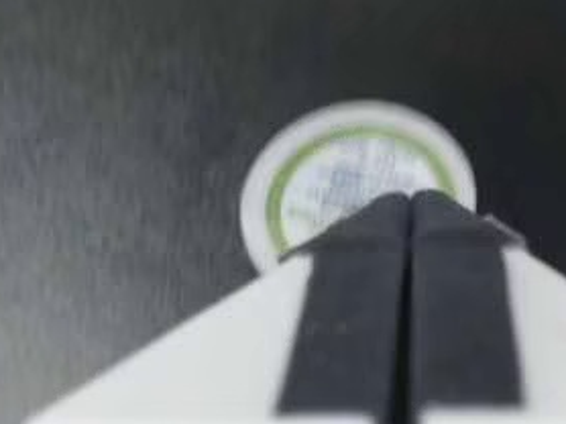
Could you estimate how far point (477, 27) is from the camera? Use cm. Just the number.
33.3
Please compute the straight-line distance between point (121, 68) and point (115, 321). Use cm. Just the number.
7.4
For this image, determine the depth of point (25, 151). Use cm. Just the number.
33.8
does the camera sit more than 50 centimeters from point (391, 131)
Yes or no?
no
